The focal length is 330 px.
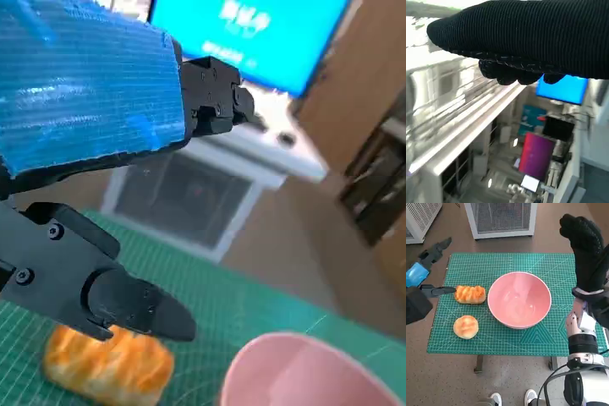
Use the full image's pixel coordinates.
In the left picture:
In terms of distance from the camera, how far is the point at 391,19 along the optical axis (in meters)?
2.329

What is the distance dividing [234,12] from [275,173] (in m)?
0.444

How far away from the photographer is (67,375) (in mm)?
256

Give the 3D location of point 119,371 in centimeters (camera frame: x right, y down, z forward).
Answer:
(-6.6, 13.2, 25.4)

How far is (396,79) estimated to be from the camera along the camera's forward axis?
243.9 centimetres

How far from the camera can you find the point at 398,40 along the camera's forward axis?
7.764ft

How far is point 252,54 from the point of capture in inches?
35.51

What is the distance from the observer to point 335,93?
103.33 inches

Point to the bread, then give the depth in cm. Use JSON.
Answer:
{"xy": [107, 364], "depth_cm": 25.4}

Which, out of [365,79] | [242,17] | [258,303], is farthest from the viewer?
[365,79]

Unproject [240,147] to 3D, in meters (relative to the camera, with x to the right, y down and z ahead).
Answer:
(0.105, -0.156, 0.942)

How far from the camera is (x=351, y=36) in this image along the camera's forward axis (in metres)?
2.451

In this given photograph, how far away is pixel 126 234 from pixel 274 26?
710 millimetres

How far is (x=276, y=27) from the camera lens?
87.5 centimetres

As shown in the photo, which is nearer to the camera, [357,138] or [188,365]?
[188,365]

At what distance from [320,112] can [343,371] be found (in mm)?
2710

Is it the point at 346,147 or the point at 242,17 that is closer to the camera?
the point at 242,17
